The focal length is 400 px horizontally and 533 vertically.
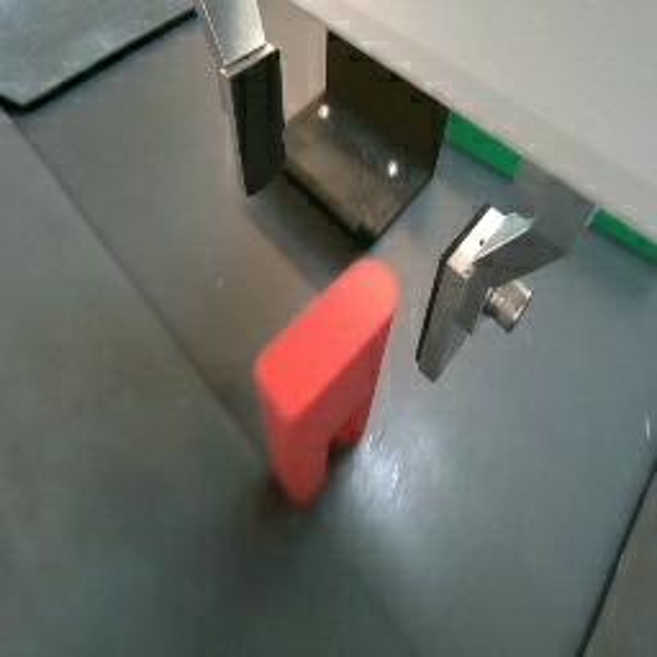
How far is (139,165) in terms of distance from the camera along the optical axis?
0.333m

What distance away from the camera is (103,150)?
0.339 meters

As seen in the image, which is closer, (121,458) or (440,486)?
(121,458)

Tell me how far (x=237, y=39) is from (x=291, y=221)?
0.581 ft

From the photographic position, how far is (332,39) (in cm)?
33.5

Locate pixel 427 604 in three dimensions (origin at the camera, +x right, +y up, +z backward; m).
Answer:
(0.056, -0.109, -0.209)

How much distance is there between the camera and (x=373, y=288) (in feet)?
0.538

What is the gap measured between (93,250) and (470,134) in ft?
0.992

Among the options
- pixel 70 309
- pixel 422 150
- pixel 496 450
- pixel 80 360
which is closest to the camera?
pixel 80 360

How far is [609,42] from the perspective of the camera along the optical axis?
0.055m

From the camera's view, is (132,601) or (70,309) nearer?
(132,601)

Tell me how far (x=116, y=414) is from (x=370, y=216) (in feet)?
0.665

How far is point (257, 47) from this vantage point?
0.458 ft

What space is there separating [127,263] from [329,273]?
0.149 meters

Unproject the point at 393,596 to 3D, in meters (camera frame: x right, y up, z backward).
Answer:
(0.039, -0.106, -0.210)

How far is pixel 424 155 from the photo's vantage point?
323 millimetres

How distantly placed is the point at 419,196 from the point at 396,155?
0.111 ft

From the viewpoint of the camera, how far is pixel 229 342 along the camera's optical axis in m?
0.268

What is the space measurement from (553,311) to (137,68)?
403mm

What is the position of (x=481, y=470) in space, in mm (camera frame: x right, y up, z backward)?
(96, -64, -238)

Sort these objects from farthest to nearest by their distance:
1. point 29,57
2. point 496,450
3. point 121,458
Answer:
point 29,57 > point 496,450 > point 121,458

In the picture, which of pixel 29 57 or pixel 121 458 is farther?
pixel 29 57

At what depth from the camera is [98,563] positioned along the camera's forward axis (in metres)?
0.141
